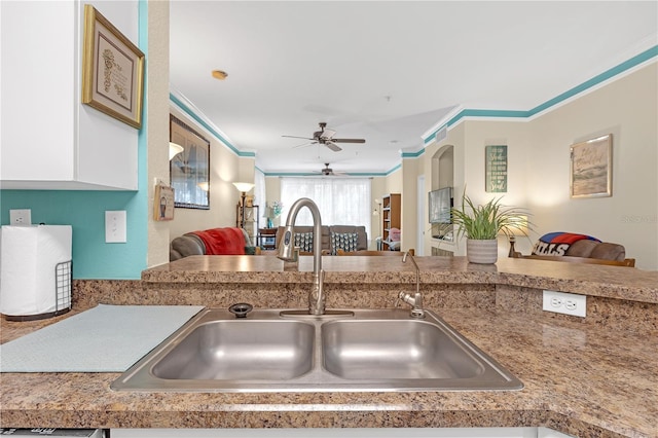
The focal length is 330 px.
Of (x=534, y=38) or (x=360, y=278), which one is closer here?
(x=360, y=278)

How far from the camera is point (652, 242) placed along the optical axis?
272 centimetres

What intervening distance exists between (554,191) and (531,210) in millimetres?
467

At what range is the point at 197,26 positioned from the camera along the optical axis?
101 inches

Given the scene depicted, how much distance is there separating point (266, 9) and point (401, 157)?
5.27 m

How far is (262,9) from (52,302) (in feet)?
7.33

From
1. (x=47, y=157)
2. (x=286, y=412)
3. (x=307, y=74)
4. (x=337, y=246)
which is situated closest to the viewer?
(x=286, y=412)

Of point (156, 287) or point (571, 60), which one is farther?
point (571, 60)

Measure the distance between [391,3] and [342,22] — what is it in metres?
0.39

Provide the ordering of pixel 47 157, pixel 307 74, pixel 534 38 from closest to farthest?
1. pixel 47 157
2. pixel 534 38
3. pixel 307 74

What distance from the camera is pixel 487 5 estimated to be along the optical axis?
230 cm

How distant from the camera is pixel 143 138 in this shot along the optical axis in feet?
3.92

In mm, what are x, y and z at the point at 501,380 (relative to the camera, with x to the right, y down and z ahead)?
(339, 319, 655)

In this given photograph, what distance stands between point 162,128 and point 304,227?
202 inches

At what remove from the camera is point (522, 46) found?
113 inches

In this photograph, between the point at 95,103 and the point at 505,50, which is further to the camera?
the point at 505,50

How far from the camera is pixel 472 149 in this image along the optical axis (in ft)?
14.4

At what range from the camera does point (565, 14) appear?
2.42 m

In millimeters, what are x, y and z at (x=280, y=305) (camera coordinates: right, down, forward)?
(-170, 303, 1160)

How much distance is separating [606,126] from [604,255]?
4.26ft

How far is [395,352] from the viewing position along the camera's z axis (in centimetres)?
104

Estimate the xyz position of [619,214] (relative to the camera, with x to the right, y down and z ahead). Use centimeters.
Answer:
(264, -4, 303)

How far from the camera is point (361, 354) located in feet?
3.42
